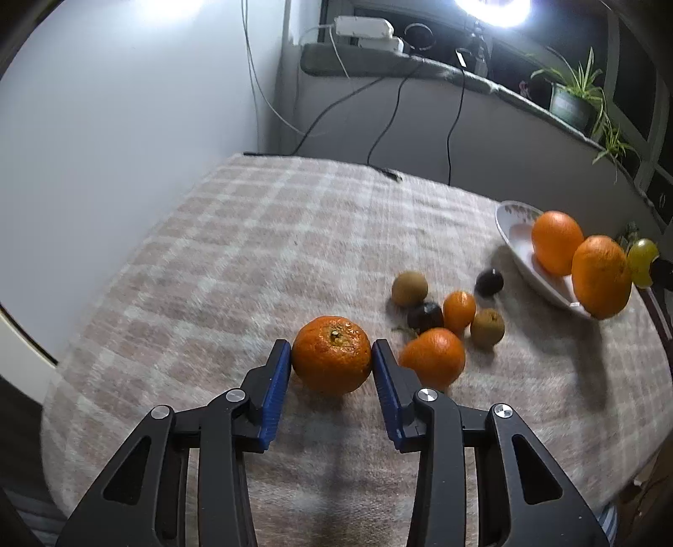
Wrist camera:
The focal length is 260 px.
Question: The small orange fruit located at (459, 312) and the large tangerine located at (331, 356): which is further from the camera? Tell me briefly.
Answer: The small orange fruit is the farther one.

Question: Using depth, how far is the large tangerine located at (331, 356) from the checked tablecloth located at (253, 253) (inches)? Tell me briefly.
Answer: The distance is about 4.8 inches.

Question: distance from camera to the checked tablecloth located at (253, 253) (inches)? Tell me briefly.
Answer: Close to 7.8 inches.

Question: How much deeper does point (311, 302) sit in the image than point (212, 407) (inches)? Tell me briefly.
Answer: About 3.9 inches.

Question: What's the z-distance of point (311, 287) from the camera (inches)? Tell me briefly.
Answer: Depth: 7.0 inches.

